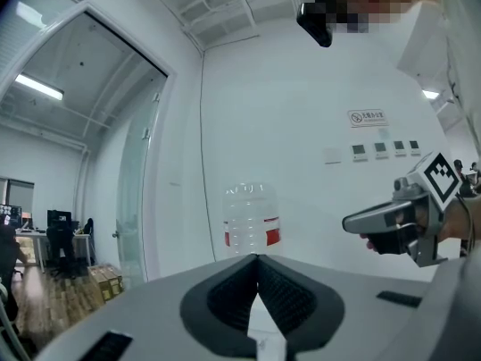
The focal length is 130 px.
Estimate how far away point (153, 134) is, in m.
0.735
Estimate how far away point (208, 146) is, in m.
0.894
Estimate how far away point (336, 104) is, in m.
0.662
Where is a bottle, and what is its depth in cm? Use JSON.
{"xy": [252, 218], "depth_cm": 49.5}
